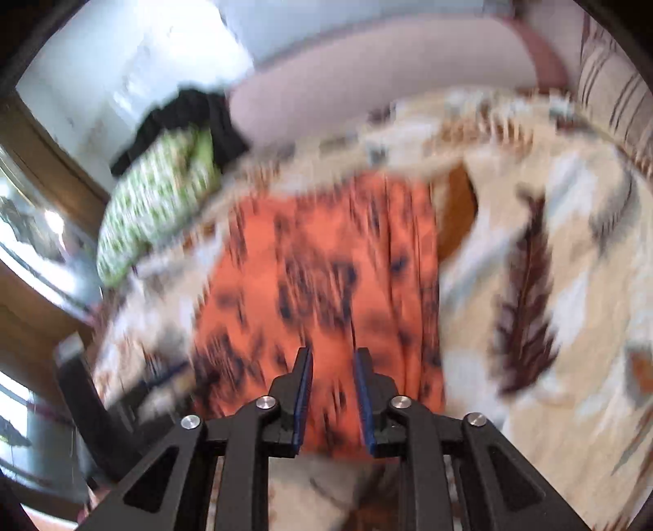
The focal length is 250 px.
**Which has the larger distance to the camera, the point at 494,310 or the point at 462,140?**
point at 462,140

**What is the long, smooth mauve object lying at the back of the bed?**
It looks like a pillow or bolster.

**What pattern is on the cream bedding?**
It is printed with large leaves and feather-like fronds in browns, greys and other muted colours.

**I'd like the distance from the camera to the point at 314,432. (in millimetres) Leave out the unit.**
137

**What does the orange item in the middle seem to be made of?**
It seems to be made of thin, soft fabric.

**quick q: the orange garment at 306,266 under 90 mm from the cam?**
No.

